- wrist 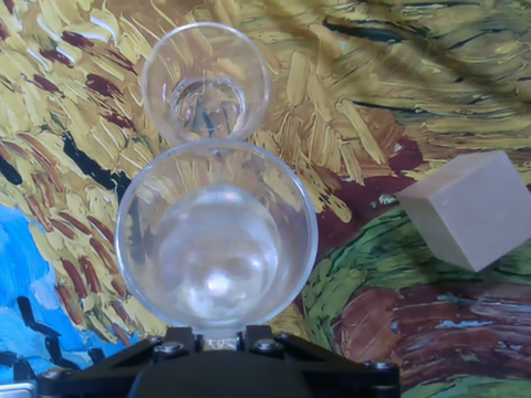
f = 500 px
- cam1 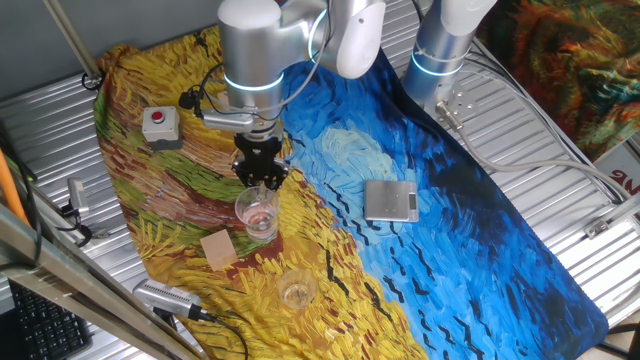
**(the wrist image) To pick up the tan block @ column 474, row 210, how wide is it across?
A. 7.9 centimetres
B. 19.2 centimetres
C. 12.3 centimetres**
A.

